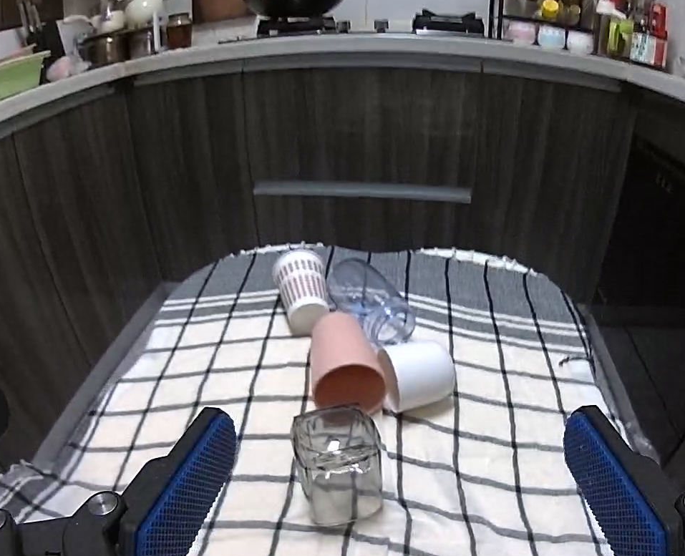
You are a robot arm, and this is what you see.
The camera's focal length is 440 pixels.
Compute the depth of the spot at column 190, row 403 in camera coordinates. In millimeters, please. 462 millimeters
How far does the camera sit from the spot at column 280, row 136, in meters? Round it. 1.12 meters
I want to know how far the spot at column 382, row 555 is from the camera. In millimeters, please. 304 millimeters
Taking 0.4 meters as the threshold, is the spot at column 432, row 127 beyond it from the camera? Yes
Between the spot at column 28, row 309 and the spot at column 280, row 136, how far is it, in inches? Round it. 30 inches
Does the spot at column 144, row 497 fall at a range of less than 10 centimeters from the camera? Yes
